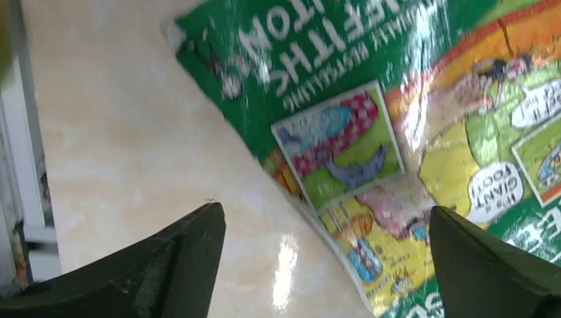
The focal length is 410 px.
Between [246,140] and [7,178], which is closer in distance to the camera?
[246,140]

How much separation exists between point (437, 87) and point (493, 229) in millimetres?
73

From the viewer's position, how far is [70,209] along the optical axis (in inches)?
7.84

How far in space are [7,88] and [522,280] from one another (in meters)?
0.195

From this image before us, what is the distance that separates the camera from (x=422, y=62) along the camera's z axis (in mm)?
127

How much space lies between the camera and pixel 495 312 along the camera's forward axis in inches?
3.35

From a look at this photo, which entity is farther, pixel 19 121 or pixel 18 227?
pixel 18 227

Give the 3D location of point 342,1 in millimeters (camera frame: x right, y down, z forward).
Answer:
(18, -46, 117)

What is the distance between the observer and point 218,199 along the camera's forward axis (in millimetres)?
196

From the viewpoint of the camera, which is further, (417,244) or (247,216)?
(247,216)

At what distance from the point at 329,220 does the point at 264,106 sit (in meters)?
0.051

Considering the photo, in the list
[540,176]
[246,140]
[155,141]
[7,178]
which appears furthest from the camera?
[7,178]

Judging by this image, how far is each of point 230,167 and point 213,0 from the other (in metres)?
0.090

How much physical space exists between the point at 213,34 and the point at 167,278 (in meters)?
0.065

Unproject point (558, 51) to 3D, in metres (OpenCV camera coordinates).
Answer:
(0.094, -0.037, 0.128)

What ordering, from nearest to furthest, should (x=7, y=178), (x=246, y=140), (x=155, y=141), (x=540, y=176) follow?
(x=246, y=140) → (x=540, y=176) → (x=155, y=141) → (x=7, y=178)

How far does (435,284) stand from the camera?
175mm

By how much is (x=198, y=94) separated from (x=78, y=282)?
102mm

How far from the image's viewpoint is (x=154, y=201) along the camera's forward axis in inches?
7.75

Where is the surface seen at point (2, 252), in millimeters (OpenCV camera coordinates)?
(-170, 58, 266)

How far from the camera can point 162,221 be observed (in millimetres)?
202

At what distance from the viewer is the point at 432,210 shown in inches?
5.69

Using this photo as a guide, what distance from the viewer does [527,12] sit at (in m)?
0.121
